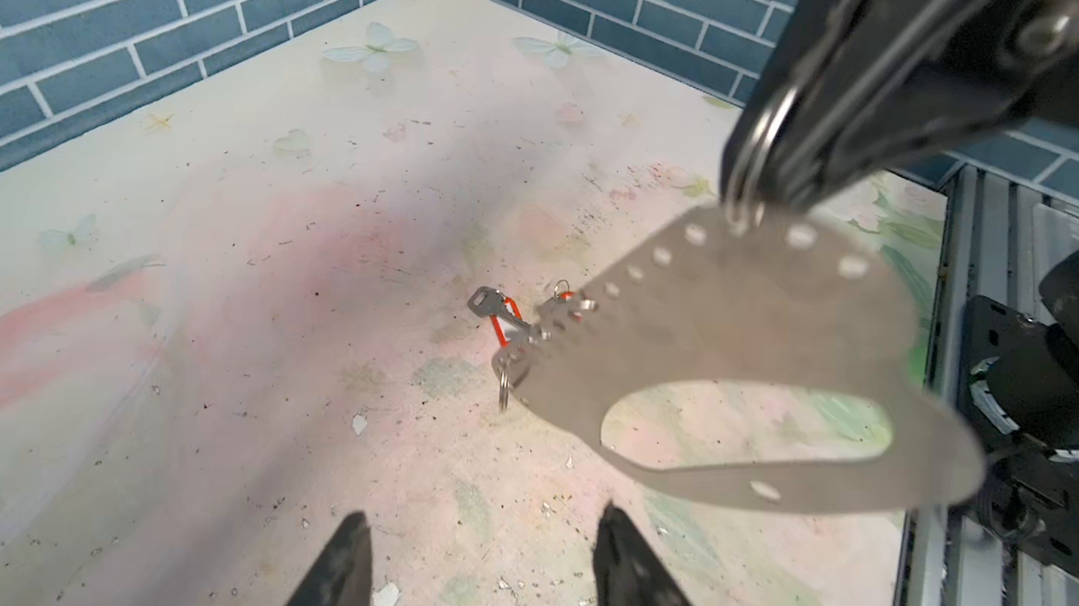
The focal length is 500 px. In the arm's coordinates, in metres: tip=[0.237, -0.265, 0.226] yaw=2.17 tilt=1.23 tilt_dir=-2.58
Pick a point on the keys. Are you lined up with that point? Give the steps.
Keys: at (497, 311)
Going straight down, the gripper lands: below the picture
Gap right in the picture ≈ 0.038 m
Gap up in the picture ≈ 0.204 m
Picture right, in the arm's axes = (cos(yaw), sin(yaw)) = (cos(2.17), sin(2.17)) = (-0.564, 0.826)
Picture up, in the arm's axes = (-sin(yaw), cos(yaw)) = (-0.826, -0.564)
Move = gap right × picture right + gap up × picture up = 0.038 × (-0.564, 0.826) + 0.204 × (-0.826, -0.564) = (-0.190, -0.084) m
Goal = tip + move = (0.237, -0.265) + (-0.190, -0.084) = (0.047, -0.349) m
Distance to move = √((-0.190)² + (-0.084)²) = 0.208 m
Lined up (within 0.02 m)? 0.208 ≥ 0.02, so no
